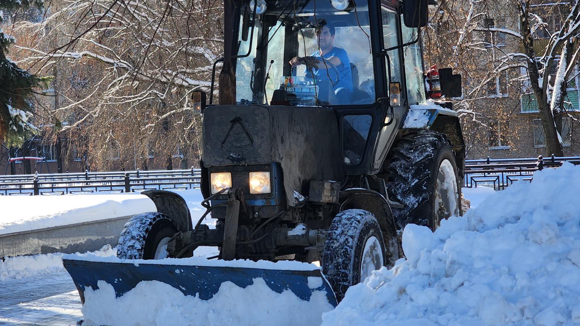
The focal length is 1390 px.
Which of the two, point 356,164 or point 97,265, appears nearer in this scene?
point 97,265

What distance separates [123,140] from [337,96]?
28.6 m

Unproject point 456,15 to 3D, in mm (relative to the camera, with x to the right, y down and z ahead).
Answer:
(3931, -3495, 32899)

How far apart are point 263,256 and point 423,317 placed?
13.1 ft

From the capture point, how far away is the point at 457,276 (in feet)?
22.5

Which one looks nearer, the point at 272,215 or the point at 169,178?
the point at 272,215

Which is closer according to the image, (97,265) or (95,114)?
(97,265)

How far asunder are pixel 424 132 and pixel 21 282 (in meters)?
5.45

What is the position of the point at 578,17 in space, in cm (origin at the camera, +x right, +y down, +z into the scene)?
(869, -439, 4193)

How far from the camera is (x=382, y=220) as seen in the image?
34.6ft

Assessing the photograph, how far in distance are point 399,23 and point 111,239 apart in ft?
28.2

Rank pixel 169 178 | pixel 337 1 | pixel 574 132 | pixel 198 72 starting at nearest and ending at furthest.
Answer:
pixel 337 1 → pixel 198 72 → pixel 169 178 → pixel 574 132

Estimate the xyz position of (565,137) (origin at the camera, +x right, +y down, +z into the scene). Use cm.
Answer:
(1214, -114, 6154)

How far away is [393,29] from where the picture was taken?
42.3 feet

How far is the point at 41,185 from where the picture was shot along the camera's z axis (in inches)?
2015

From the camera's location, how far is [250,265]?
28.7 ft

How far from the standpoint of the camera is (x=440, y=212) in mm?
13052

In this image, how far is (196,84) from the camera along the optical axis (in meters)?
37.3

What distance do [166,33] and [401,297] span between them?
28.5 meters

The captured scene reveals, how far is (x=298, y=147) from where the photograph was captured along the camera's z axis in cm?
1036

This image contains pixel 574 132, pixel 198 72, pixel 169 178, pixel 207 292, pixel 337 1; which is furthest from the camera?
pixel 574 132

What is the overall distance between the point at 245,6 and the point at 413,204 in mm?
2228

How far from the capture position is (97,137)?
3995cm
